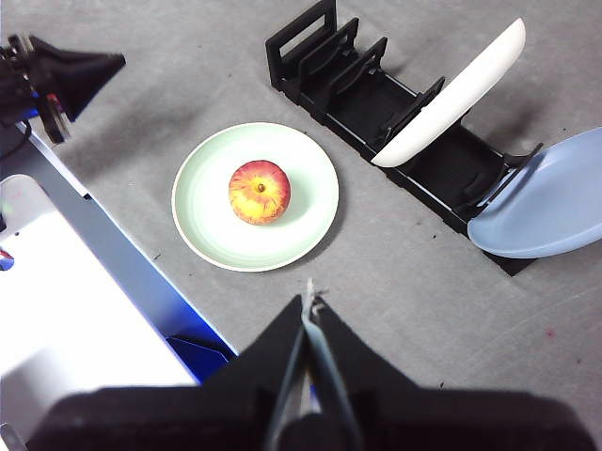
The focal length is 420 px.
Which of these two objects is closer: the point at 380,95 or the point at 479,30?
the point at 380,95

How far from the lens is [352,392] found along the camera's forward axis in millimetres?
75

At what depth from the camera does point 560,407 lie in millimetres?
56

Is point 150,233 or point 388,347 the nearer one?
point 388,347

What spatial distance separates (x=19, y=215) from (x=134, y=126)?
178 mm

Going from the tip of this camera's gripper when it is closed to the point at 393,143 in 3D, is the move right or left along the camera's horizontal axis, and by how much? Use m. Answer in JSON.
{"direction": "right", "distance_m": 0.082}

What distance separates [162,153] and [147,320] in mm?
217

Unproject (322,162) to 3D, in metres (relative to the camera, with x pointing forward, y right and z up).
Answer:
(0.527, 0.017, 0.078)

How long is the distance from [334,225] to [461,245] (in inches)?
5.97

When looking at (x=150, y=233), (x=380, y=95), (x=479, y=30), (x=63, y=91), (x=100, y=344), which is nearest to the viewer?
(x=63, y=91)

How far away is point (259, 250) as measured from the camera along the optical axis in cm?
49.8

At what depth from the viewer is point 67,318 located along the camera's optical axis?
1.552ft

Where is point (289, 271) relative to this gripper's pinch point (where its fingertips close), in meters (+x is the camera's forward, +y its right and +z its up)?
(0.361, -0.022, -0.029)

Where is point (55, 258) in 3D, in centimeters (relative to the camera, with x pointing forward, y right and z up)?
(50.0, -29.6, -4.1)

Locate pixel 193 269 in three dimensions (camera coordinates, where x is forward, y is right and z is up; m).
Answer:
(0.495, -0.134, -0.053)

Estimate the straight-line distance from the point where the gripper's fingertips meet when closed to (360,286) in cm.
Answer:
36.0

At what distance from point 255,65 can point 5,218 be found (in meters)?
0.38

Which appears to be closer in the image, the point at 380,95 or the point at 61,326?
the point at 61,326

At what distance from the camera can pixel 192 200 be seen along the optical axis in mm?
516

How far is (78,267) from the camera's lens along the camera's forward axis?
496 mm

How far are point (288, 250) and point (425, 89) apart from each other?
0.992 feet

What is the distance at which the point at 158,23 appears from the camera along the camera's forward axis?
648 mm

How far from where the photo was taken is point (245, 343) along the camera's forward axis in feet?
1.52

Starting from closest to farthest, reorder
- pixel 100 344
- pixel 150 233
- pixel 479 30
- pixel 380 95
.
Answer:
pixel 100 344
pixel 150 233
pixel 380 95
pixel 479 30

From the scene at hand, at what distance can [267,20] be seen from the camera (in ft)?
2.12

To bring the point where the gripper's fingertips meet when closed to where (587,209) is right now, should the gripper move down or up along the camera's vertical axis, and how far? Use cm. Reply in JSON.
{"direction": "up", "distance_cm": 3.9}

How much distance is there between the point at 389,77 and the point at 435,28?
13.5 cm
